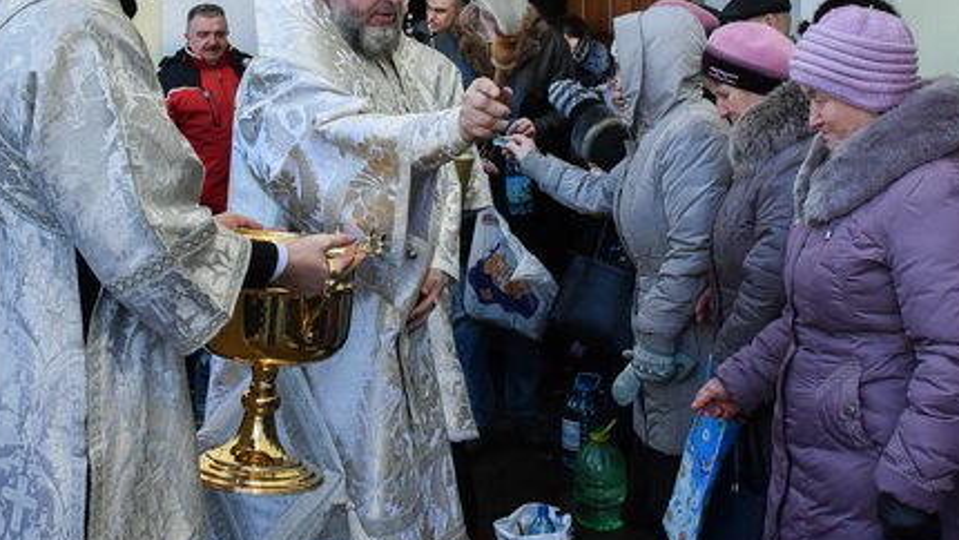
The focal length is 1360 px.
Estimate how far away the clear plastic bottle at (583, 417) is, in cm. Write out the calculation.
Endpoints: (585, 371), (569, 465)
Actual size ≈ 36.2 cm
Size in the image = √((585 - 569)² + (465 - 371)²) = 95 px
Depth = focal length · actual size / size in the image = 1360 · 36.2 / 95 = 518.2 cm
